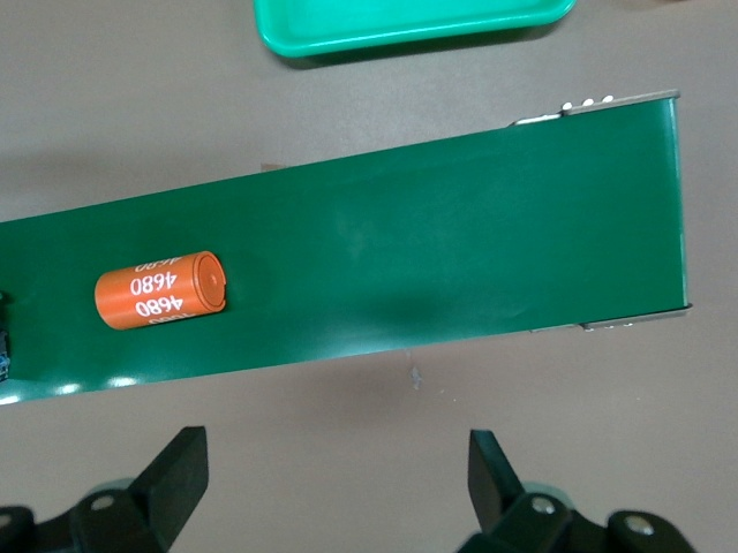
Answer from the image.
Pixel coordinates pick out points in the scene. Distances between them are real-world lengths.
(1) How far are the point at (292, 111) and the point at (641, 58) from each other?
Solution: ~29.3 centimetres.
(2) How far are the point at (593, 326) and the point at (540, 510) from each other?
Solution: ~26.2 centimetres.
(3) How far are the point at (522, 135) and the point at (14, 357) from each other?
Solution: ~43.4 centimetres.
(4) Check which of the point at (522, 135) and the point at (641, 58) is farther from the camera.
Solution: The point at (641, 58).
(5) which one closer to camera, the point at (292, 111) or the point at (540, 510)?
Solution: The point at (540, 510).
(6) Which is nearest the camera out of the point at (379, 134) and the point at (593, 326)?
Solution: The point at (593, 326).
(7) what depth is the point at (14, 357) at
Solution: ~36.2 centimetres.
